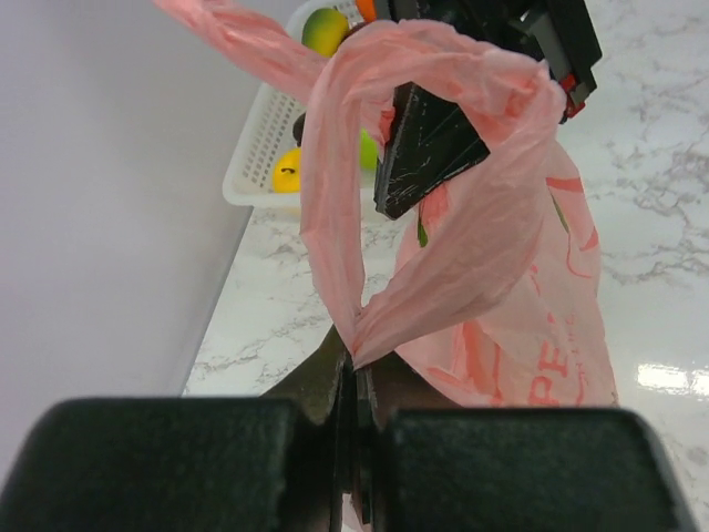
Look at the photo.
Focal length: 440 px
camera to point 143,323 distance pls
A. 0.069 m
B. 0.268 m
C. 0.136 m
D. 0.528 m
D

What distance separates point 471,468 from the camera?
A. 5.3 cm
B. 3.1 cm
B

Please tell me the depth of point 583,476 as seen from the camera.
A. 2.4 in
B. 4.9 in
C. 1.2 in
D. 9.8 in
C

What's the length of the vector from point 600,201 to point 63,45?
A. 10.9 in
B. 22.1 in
B

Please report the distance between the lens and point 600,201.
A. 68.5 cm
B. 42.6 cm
B

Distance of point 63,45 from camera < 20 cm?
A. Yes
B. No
B

